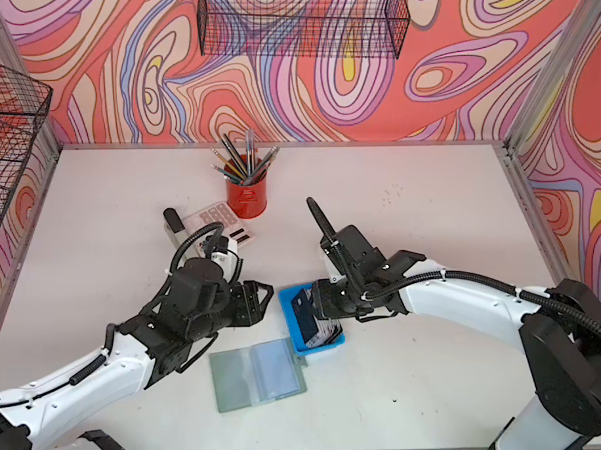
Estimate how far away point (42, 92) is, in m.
0.868
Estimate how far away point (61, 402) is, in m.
0.477
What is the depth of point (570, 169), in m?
1.060
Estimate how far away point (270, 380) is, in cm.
85.0
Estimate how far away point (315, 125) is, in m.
1.247
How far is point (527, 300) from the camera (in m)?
0.511
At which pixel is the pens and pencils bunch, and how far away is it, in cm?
(245, 169), 106.4 cm
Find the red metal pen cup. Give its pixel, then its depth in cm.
(245, 202), 104.4 cm
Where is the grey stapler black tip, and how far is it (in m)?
(169, 214), 1.037 m
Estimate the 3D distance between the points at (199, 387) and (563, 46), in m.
1.037
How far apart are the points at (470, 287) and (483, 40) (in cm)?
71.5
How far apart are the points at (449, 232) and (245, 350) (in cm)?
51.9
